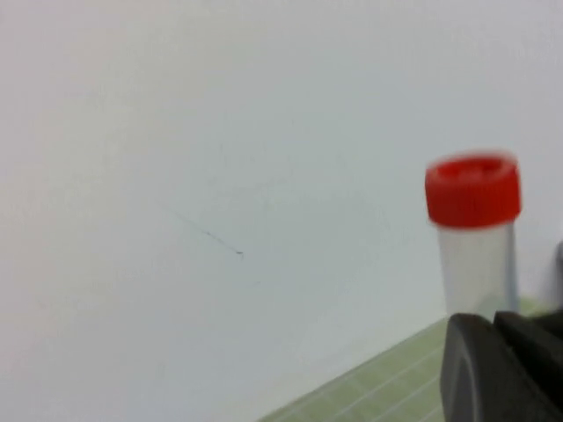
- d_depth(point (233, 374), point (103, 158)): 16.1 cm.
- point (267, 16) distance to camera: 52.8 cm.
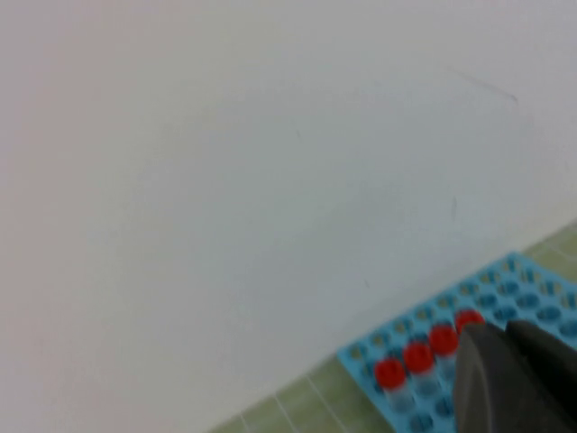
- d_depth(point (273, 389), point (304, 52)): 21.1 cm.
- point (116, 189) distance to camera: 54.1 cm.
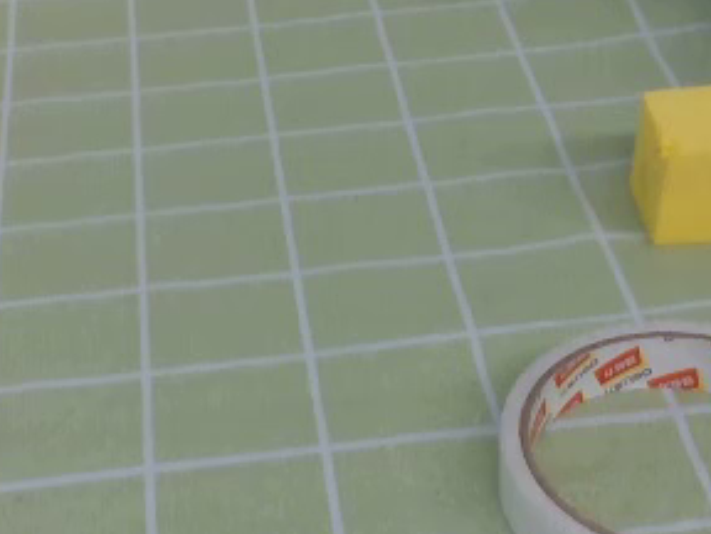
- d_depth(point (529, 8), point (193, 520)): 23.6 cm.
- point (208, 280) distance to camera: 50.2 cm.
